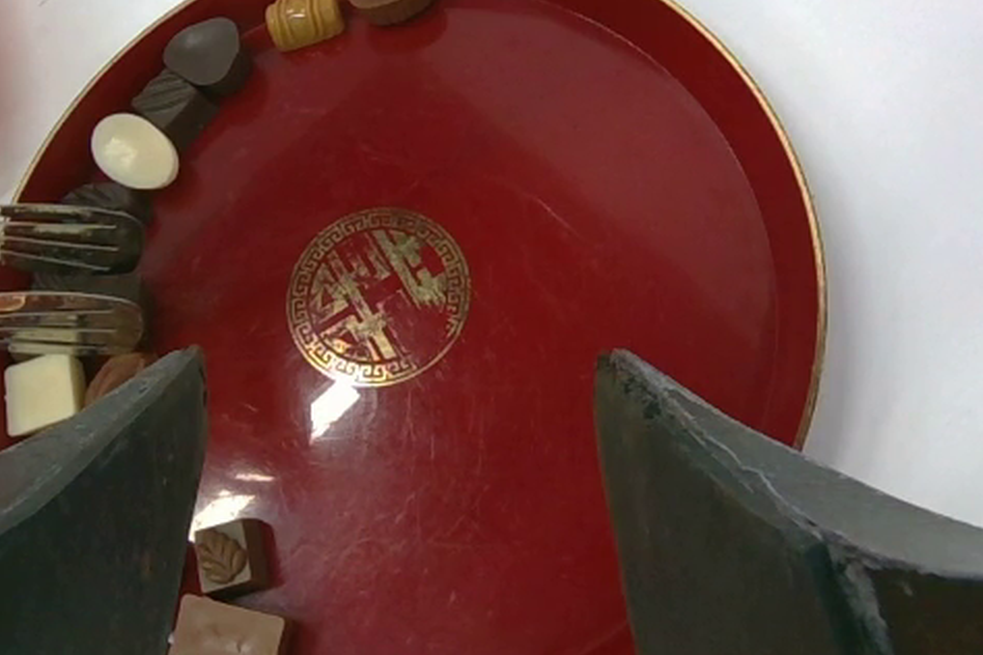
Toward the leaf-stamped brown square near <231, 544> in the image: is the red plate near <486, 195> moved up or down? down
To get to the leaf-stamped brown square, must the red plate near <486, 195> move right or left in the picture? left
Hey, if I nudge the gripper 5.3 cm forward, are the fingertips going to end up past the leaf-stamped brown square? yep
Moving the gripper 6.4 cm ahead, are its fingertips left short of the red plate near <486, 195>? yep
